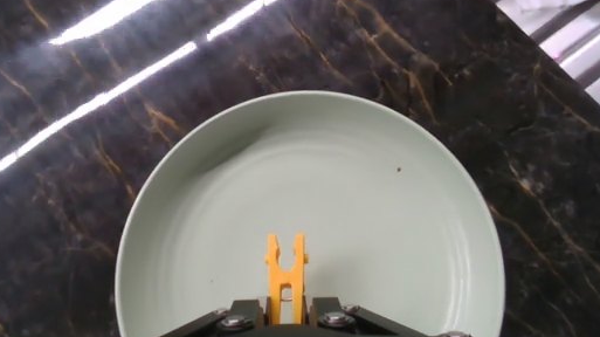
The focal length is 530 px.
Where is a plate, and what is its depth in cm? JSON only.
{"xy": [308, 163], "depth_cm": 31.2}
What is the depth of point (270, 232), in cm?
30.3
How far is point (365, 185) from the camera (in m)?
0.308
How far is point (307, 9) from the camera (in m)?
0.352
